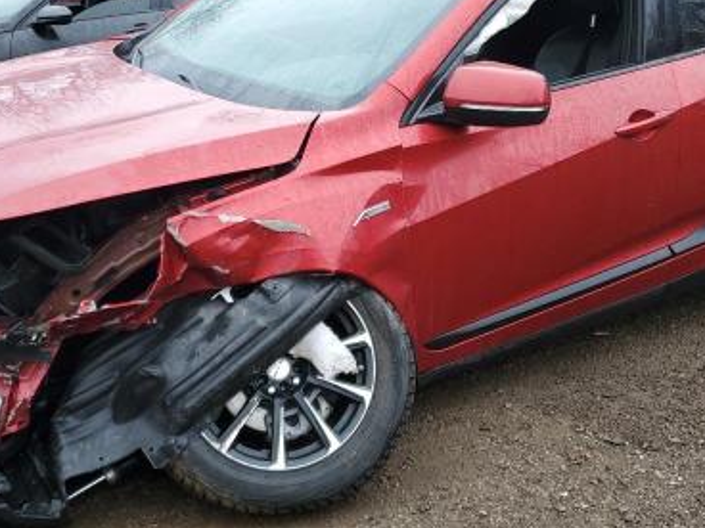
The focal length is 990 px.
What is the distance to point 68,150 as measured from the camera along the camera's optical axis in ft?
8.99

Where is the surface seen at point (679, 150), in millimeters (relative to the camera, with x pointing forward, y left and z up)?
(3581, -1187, 415)

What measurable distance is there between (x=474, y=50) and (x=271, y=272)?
1.03m

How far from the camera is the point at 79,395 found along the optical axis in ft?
9.14

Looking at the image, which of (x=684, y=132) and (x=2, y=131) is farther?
(x=684, y=132)

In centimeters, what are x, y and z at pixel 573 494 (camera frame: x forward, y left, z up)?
(312, -69, -72)

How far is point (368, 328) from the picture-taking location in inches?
117

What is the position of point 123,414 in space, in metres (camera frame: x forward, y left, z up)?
(2.76, 0.63, -0.41)

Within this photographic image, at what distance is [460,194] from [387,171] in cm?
27

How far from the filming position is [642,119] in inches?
136

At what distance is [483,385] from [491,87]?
1.32 m

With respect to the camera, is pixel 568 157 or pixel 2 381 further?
pixel 568 157

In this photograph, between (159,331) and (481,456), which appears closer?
(159,331)

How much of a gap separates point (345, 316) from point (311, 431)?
362 mm

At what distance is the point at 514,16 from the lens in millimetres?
3349

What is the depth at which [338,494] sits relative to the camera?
2.94m

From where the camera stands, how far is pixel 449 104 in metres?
2.96

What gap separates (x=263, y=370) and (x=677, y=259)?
181 centimetres

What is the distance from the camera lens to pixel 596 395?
3.72m

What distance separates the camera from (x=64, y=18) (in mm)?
7075

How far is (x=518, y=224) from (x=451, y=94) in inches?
21.6
